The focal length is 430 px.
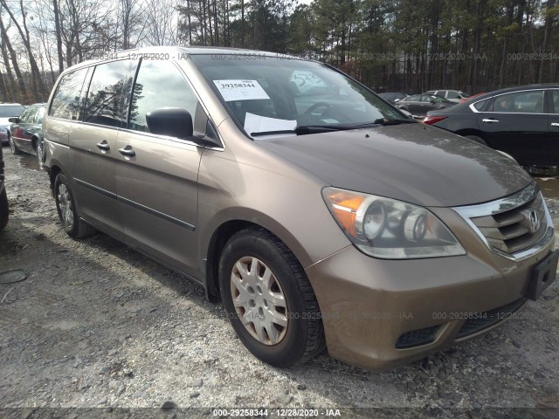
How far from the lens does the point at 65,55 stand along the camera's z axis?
89.6 feet

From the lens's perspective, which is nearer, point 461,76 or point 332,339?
point 332,339

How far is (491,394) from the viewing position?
82.7 inches

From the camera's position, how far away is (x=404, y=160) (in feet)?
7.29

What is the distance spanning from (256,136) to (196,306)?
1347mm

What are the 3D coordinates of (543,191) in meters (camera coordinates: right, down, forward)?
(3.76, -0.25, 6.05)

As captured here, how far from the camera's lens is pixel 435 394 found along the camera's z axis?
2107 mm

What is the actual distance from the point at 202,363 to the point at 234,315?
0.31 m

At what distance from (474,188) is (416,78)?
4474cm

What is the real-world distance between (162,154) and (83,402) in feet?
4.80

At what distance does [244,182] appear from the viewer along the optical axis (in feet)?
7.29

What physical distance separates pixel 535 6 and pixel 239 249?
36.3m

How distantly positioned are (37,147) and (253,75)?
9.15m

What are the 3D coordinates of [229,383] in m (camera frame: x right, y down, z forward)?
(-0.26, 0.91, 2.22)

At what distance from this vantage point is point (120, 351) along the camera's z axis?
2.51 m

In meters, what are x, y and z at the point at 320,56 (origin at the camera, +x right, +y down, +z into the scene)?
(4.26, -15.73, 43.66)

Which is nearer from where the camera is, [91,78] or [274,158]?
[274,158]

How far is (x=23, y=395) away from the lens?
7.10ft

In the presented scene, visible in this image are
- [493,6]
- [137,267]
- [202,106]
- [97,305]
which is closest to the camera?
[202,106]

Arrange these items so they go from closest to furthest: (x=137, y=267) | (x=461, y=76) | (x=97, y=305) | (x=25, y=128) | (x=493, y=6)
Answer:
(x=97, y=305) → (x=137, y=267) → (x=25, y=128) → (x=493, y=6) → (x=461, y=76)

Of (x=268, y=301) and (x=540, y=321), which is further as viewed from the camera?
(x=540, y=321)

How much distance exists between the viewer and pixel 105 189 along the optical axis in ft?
11.3

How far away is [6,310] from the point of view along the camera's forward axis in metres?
3.04
